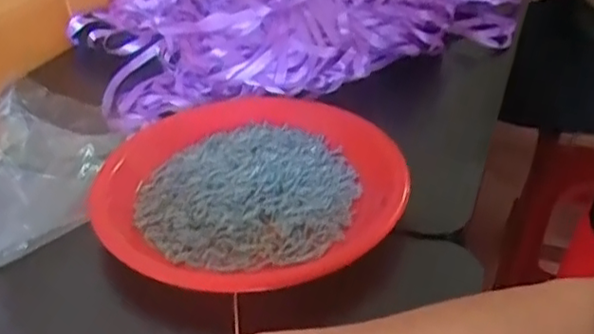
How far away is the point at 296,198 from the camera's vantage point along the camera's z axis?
1.540 feet

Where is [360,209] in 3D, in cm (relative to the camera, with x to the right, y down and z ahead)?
(4.6, 3.1, 46.6)

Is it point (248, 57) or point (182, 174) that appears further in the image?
point (248, 57)

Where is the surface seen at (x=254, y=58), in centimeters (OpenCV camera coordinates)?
(-4.0, -10.2, 59.8)

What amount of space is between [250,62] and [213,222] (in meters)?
0.202

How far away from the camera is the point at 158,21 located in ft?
2.202

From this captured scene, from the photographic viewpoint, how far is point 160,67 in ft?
2.126

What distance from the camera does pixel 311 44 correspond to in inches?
23.23

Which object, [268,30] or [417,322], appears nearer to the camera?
[417,322]

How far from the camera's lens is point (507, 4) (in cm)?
75.5

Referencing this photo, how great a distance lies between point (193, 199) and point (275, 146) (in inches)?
3.49

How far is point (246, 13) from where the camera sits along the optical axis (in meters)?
0.601

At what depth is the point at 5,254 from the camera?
1.440 ft

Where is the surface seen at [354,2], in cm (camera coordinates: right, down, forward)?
(5.5, -15.9, 61.4)

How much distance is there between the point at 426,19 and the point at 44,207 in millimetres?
397

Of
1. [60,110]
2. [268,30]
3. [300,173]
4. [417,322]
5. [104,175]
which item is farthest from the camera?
[268,30]

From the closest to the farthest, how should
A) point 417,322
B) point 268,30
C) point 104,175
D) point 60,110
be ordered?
point 417,322
point 104,175
point 60,110
point 268,30

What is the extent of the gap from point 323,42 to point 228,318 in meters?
0.292

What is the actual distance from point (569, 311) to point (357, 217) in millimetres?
178

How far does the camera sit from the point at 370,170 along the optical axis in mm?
485

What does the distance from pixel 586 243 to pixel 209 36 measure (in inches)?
37.24

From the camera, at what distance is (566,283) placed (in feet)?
1.095

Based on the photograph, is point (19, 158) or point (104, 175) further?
point (19, 158)
